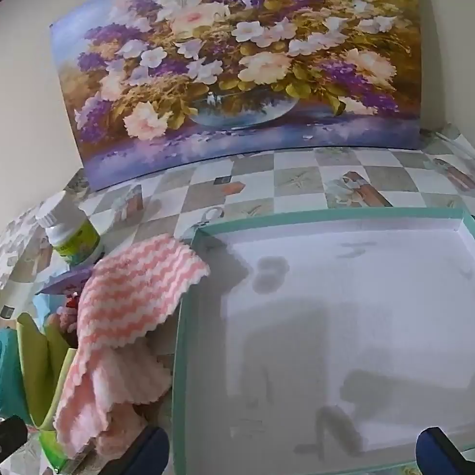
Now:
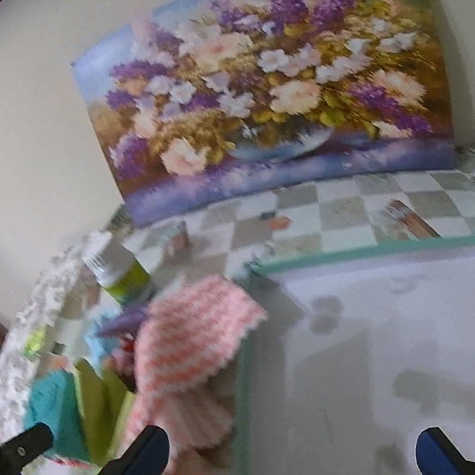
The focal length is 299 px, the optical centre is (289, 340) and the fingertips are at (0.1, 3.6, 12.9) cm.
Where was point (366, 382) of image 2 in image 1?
[309, 343]
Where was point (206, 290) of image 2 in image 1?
[152, 248]
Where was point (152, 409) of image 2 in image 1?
[89, 363]
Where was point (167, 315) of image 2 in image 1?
[112, 270]
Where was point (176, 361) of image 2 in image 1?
[118, 316]
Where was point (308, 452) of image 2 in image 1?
[247, 413]
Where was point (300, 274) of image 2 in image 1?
[248, 234]
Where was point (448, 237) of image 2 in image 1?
[401, 207]
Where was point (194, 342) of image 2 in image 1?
[136, 298]
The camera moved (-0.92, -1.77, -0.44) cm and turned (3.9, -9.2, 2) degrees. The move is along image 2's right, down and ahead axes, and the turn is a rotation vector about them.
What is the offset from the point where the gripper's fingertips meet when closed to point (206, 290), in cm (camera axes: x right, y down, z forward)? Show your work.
In image 1: (152, 248)
Lens distortion: too large to triangulate
Depth by eye ≈ 29.0 cm
Right of the camera ≈ -8.4 cm
Down from the camera ≈ -5.0 cm
Offset = (right, down, depth) − fingertips = (-8.4, -5.0, 29.0) − (0.1, 3.6, 12.9) = (-8.5, -8.6, 16.1) cm
Between the fingers? no
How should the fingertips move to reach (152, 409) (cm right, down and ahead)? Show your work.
In image 1: (89, 363)
Lens distortion: too large to triangulate
Depth by eye ≈ 19.8 cm
Right of the camera ≈ -10.0 cm
Down from the camera ≈ 5.1 cm
Offset = (right, down, depth) − fingertips = (-10.0, 5.1, 19.8) − (0.1, 3.6, 12.9) = (-10.1, 1.5, 6.9) cm
Between the fingers? no
